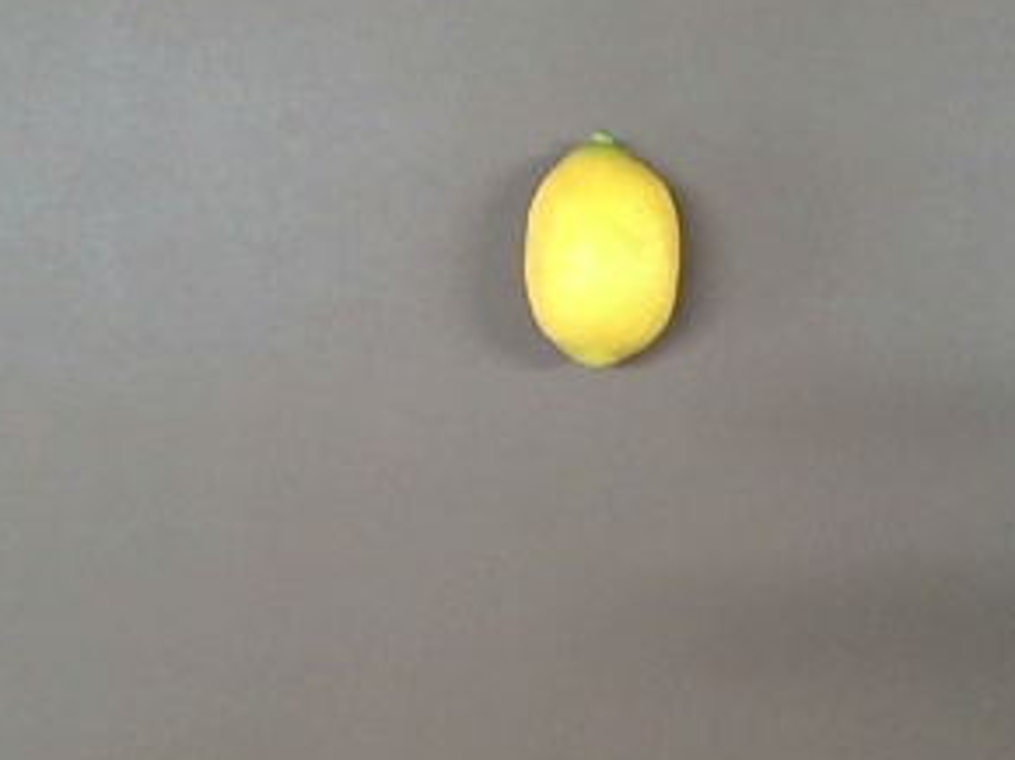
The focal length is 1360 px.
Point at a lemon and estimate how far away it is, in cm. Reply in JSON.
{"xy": [603, 257], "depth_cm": 52.7}
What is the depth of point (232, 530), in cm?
60.1
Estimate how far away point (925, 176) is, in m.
0.576
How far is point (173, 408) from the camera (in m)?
0.593
